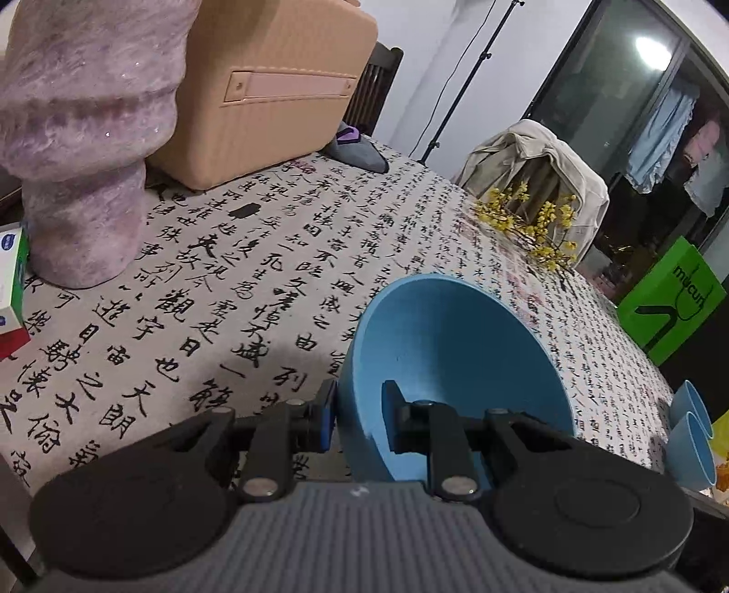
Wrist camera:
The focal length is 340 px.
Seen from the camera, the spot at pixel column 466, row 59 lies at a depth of 1.37 m.
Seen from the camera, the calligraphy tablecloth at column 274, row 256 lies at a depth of 0.30 m.
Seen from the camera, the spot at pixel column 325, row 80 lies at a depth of 0.36 m.
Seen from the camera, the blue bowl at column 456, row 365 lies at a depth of 0.22 m.
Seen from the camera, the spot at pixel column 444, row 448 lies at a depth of 0.08 m.
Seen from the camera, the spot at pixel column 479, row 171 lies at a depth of 1.22 m.
